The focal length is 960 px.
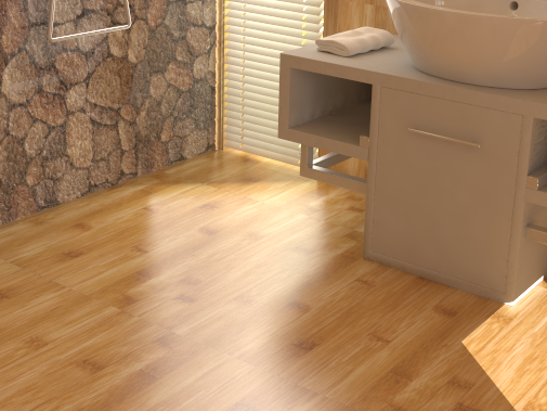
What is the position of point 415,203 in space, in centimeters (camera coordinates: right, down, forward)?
(40, -1, 269)

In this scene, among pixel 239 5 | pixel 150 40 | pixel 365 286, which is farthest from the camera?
pixel 239 5

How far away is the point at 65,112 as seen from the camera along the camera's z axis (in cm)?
308

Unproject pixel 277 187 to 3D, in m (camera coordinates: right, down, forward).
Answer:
(0.02, -0.07, 3.41)

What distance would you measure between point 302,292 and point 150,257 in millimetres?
486

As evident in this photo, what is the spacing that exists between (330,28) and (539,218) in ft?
3.56

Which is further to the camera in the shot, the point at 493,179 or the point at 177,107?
the point at 177,107

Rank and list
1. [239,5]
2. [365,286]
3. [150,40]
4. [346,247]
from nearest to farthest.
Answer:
1. [365,286]
2. [346,247]
3. [150,40]
4. [239,5]

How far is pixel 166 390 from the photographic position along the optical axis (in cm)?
219

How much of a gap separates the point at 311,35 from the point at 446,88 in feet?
3.11

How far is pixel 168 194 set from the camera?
331 cm

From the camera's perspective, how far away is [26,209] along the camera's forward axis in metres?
3.06

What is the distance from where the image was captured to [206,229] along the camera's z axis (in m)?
3.04

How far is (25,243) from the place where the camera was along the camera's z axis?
2.92 m

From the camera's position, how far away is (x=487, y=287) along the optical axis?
262 centimetres

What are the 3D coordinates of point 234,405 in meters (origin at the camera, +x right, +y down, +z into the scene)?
(-0.08, 0.43, 2.14)

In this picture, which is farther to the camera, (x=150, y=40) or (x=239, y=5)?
(x=239, y=5)

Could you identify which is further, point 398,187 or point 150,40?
point 150,40

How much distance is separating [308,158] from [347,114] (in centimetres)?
24

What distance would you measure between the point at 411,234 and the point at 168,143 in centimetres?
114

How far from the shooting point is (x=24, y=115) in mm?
2958

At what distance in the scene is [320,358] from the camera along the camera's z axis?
2.33 meters

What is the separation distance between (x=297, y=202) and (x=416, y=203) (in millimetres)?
667
